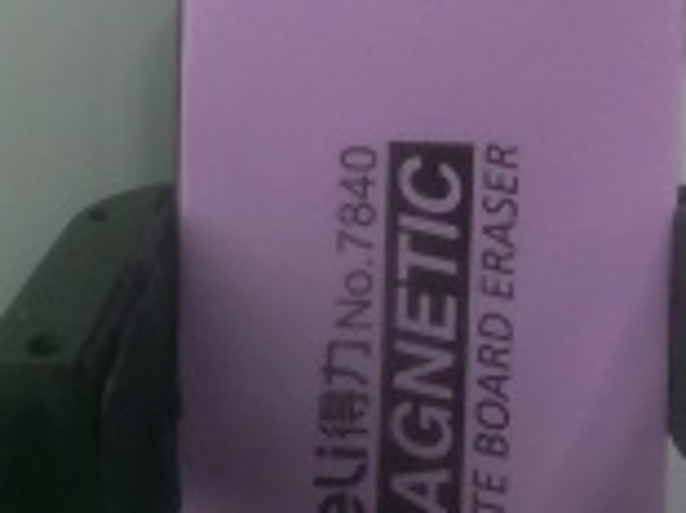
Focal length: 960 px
What's the depth of the purple eraser seen at column 418, row 267 in this frame?
=> 85 millimetres
Between the spot at column 307, row 373 and the spot at column 126, row 143, how much farther out is the latter?
=> 22 millimetres
What's the distance from my viewpoint to the spot at column 276, row 134?
=> 84 millimetres
From this vantage point, how far off is the spot at column 214, row 280?
=> 85 millimetres
Please tell me the depth of the spot at column 520, row 391 as seen from the camera.
=> 85 millimetres
Please give distance of the purple eraser seen at column 418, row 267 from the spot at column 520, row 391.
=> 14 millimetres
